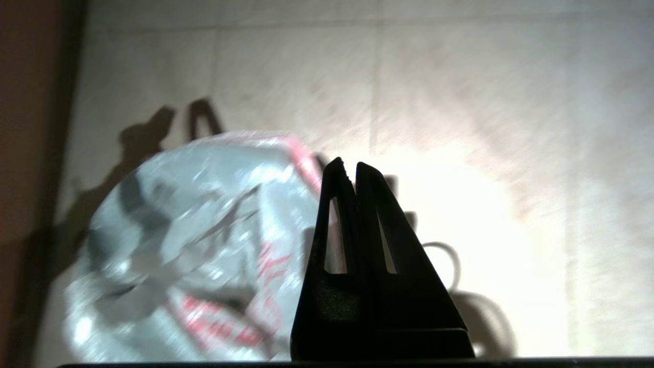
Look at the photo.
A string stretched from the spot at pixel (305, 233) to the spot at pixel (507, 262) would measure 36.1 cm.
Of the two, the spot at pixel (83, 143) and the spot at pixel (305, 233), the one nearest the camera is the spot at pixel (305, 233).
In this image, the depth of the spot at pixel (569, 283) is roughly 47.6 cm.
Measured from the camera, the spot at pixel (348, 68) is 57.1 cm away.
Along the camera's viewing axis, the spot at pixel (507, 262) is 49.4 cm out.
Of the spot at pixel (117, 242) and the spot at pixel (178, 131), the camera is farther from the spot at pixel (178, 131).
